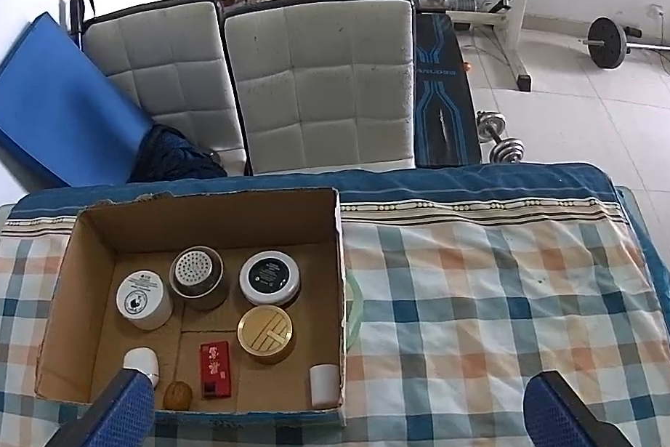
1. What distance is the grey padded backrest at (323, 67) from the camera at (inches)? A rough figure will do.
35
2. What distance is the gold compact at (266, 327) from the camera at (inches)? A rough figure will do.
20
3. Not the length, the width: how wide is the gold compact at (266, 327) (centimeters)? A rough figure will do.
6
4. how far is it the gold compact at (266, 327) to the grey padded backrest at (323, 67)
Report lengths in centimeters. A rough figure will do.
62
